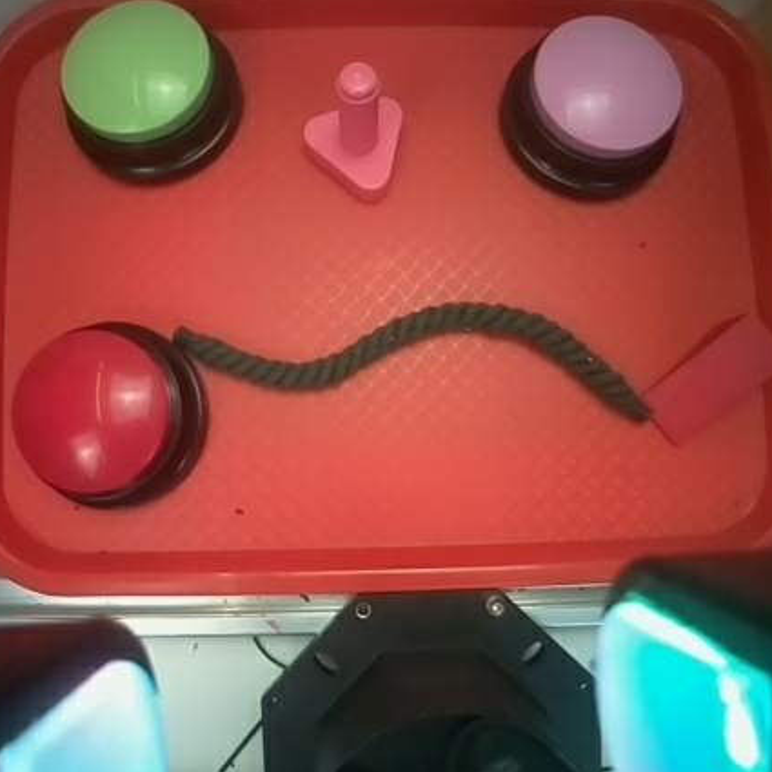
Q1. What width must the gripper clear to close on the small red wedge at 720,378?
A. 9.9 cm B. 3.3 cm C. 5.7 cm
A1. B

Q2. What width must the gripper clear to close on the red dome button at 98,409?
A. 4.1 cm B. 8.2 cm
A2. B

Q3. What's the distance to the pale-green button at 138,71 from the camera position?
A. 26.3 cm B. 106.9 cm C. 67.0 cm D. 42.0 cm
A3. A

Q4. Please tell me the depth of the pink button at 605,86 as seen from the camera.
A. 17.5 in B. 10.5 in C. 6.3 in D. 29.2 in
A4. B

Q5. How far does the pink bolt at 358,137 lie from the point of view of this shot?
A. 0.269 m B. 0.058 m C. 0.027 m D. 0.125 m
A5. A

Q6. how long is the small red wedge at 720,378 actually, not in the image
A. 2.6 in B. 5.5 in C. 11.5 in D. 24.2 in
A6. A

